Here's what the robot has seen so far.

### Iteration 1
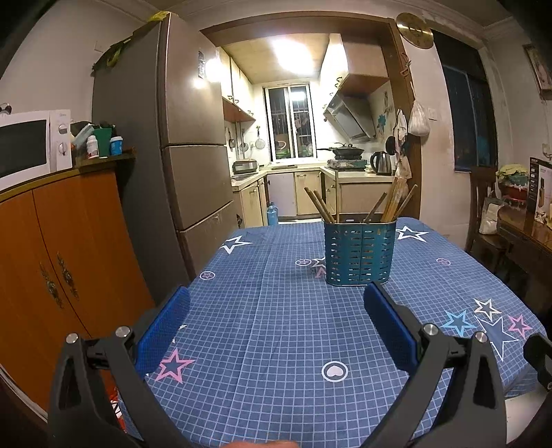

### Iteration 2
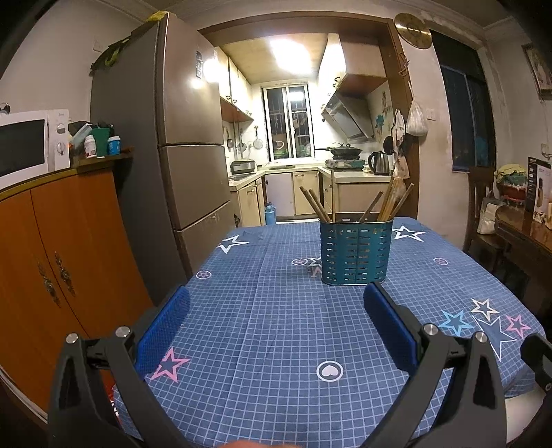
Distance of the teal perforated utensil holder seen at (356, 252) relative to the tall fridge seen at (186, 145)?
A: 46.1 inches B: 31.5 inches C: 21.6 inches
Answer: B
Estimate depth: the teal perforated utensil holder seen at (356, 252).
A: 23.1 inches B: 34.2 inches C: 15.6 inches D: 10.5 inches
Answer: C
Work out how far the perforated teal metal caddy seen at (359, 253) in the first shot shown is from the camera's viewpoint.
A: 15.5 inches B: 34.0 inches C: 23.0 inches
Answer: A
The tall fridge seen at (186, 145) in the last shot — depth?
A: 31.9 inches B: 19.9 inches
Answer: A
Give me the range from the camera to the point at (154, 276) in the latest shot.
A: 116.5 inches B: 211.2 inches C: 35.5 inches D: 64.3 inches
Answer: C
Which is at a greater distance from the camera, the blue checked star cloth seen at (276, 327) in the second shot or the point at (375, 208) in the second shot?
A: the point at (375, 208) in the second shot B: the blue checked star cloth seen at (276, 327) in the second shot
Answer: A
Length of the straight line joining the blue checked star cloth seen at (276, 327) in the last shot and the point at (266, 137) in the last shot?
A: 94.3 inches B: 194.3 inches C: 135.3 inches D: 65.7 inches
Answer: C
